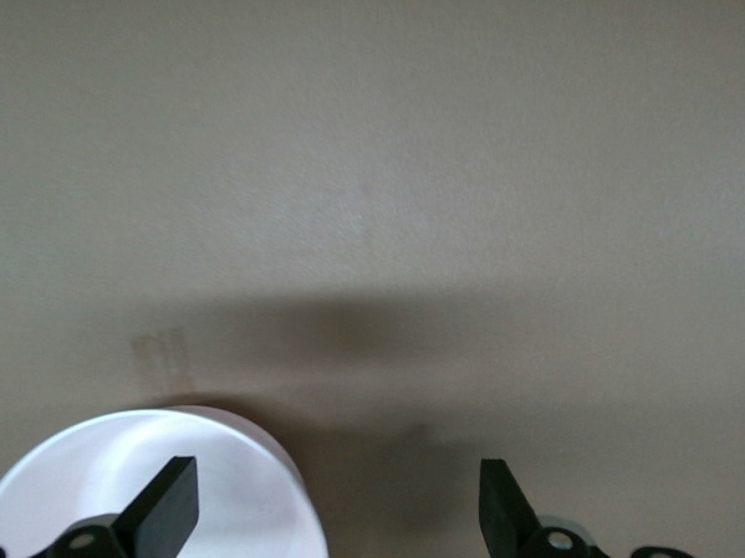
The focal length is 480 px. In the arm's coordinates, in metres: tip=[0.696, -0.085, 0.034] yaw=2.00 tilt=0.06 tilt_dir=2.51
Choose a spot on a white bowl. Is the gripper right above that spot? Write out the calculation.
White bowl: at (258, 530)
Spot straight below the gripper: (341, 427)
Error right in the image ≈ -0.035 m
Error up in the image ≈ -0.041 m
Image right, in the arm's axes = (cos(yaw), sin(yaw)) = (cos(2.00), sin(2.00)) = (-0.416, 0.909)
Image up, in the arm's axes = (-sin(yaw), cos(yaw)) = (-0.909, -0.416)
Move = error right × image right + error up × image up = -0.035 × (-0.416, 0.909) + (-0.041) × (-0.909, -0.416) = (0.052, -0.015) m
New position = tip + move = (0.696, -0.085) + (0.052, -0.015) = (0.748, -0.100) m
Distance to move = √(0.052² + (-0.015)²) = 0.054 m
Lined up (within 0.02 m)? 0.054 ≥ 0.02, so no
